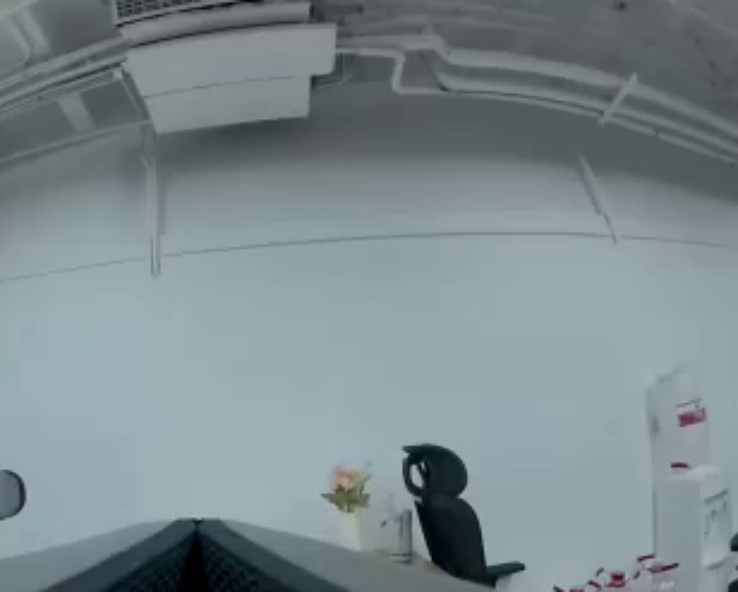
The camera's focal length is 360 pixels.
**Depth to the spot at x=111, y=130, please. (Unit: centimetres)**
173

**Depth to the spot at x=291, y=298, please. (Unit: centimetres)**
166

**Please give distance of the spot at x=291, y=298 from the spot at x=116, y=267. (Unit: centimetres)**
93

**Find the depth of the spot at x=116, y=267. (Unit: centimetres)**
153

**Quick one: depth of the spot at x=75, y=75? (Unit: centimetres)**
141

